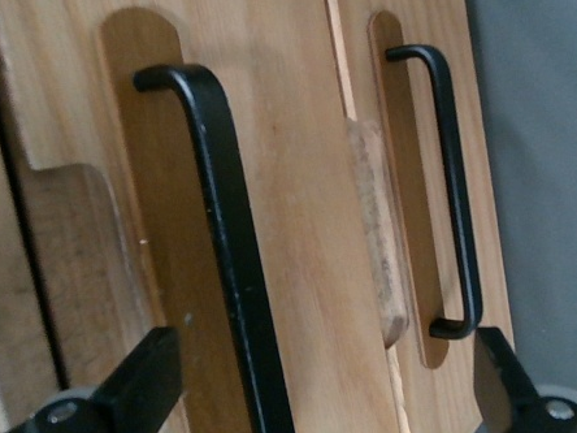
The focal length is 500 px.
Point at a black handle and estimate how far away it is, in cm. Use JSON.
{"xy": [195, 85], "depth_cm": 14.4}
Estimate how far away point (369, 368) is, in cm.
24.3
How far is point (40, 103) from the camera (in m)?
0.138
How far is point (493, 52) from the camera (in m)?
0.370
